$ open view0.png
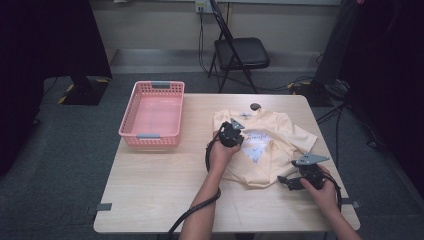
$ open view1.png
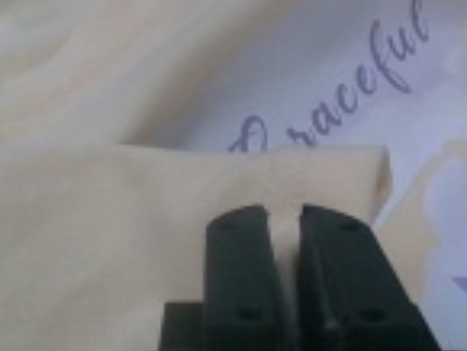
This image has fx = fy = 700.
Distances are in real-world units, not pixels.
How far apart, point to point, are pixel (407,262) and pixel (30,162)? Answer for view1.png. 8.5 centimetres.
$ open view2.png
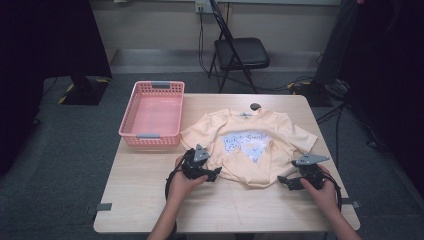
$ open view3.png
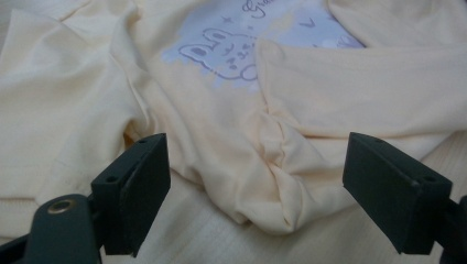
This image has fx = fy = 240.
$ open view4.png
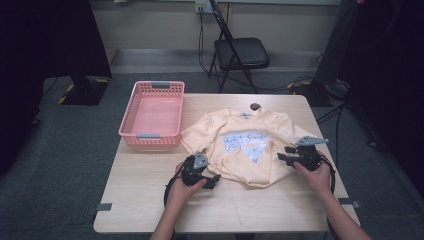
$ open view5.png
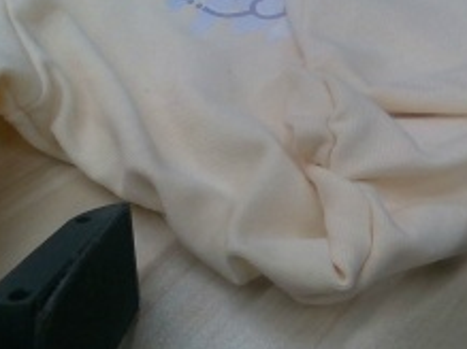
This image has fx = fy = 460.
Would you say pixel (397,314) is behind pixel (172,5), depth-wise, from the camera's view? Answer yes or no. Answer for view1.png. No.
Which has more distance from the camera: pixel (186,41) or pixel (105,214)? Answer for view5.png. Pixel (186,41).
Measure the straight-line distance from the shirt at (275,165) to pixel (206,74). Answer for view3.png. 9.4 centimetres.
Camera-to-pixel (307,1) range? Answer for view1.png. 18.0 centimetres.
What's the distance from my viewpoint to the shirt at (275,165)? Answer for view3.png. 11.7 centimetres.
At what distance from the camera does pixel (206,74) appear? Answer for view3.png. 17.7 centimetres.
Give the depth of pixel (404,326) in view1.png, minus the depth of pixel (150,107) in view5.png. -5.2 centimetres.
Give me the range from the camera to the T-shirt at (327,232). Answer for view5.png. 9.2 centimetres.
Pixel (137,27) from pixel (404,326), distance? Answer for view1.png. 13.4 centimetres.
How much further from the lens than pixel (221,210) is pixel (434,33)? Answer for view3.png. 9.5 centimetres.
